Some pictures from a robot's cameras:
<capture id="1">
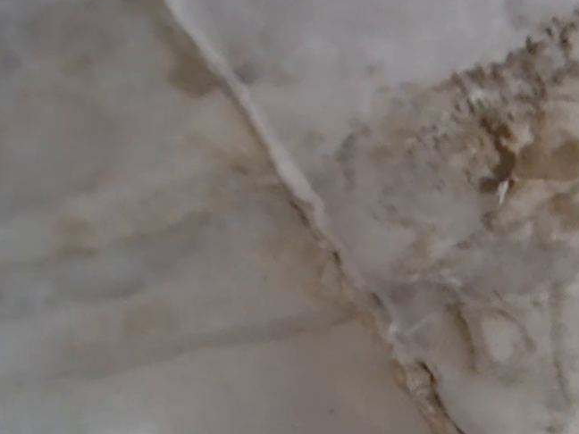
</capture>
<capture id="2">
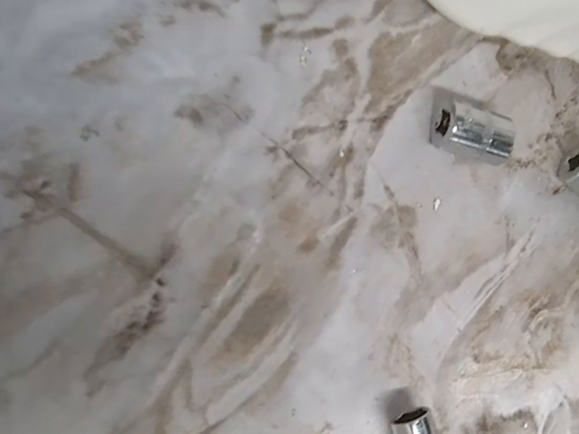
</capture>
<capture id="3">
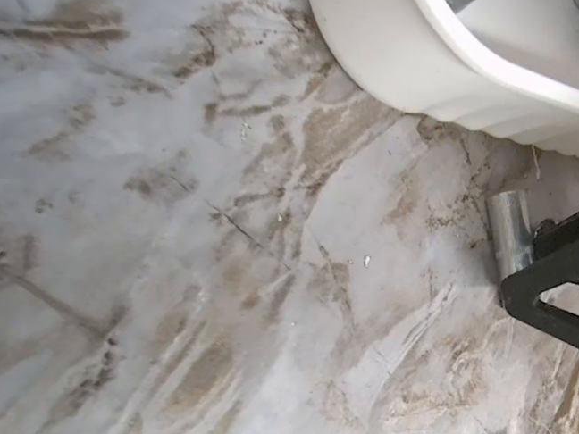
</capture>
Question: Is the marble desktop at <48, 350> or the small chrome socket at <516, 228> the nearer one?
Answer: marble desktop

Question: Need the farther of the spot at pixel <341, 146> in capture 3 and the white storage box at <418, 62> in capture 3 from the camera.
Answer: spot at pixel <341, 146> in capture 3

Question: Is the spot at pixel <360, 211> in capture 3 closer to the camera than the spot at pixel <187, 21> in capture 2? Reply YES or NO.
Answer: NO.

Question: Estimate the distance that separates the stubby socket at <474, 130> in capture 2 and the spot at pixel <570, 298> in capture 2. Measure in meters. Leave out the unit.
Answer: 0.074

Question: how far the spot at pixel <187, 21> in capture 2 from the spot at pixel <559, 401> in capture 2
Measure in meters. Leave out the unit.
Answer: 0.168

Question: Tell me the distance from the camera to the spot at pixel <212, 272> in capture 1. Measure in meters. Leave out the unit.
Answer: 0.105

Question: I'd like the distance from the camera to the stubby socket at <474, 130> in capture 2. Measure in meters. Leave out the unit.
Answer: 0.196

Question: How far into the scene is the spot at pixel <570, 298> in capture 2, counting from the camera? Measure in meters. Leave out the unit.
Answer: 0.214

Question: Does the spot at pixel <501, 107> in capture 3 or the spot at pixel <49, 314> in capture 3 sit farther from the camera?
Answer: spot at pixel <501, 107> in capture 3

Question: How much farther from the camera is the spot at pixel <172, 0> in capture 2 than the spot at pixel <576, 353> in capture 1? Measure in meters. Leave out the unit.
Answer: 0.082

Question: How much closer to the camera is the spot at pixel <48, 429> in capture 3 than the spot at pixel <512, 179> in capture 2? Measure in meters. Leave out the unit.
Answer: 0.042

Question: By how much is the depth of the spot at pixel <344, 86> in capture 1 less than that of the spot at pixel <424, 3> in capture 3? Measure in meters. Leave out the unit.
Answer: 0.070

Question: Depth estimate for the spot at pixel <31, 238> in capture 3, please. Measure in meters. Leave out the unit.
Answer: 0.180

